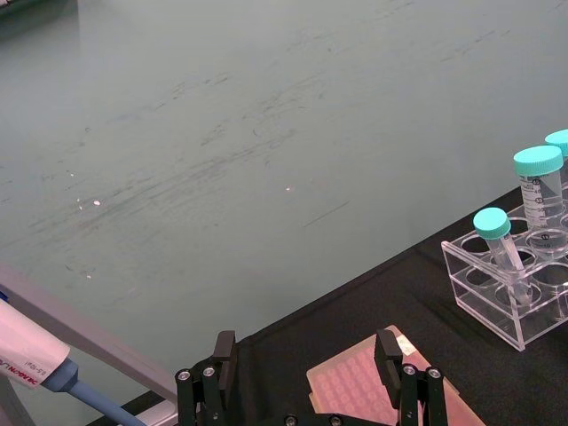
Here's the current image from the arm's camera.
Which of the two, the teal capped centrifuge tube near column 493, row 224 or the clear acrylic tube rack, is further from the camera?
The clear acrylic tube rack sits farther back.
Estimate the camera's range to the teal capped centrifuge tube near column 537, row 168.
Around 0.291 metres.
